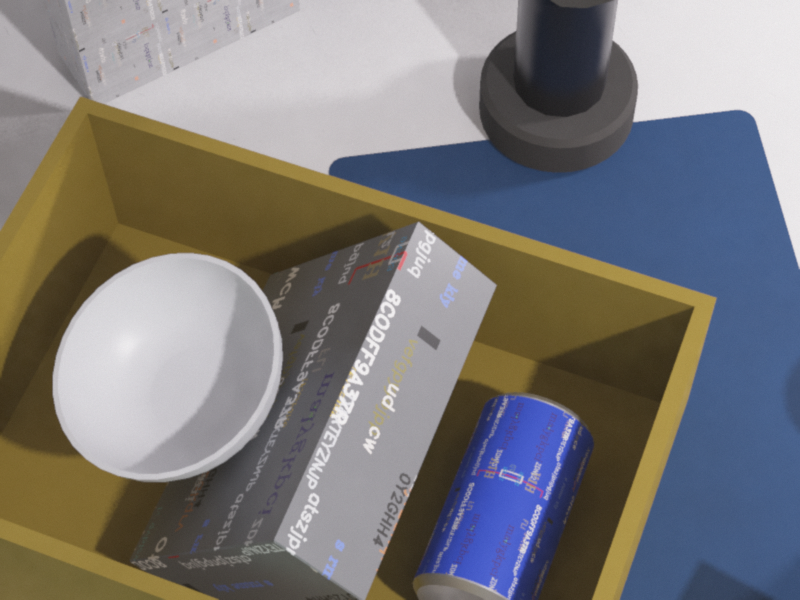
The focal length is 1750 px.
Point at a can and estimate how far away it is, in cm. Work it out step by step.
Pixel: (507, 502)
Edge pixels: (452, 486), (562, 530)
Span in the image = √((562 − 452)² + (530 − 486)²) = 118 px
Real span ≈ 6.4 cm
Depth = focal length × real span / span in the image = 1750 × 6.4 / 118 = 94.9 cm
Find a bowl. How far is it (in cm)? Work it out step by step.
Pixel: (168, 368)
Edge pixels: (83, 455), (255, 283)
Span in the image = √((255 − 83)² + (455 − 283)²) = 243 px
Real span ≈ 12.7 cm
Depth = focal length × real span / span in the image = 1750 × 12.7 / 243 = 91.5 cm
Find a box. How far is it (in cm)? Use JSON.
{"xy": [329, 427], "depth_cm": 87.0}
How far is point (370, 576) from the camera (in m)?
0.87
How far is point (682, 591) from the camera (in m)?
0.98
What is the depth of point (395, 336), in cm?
90.5
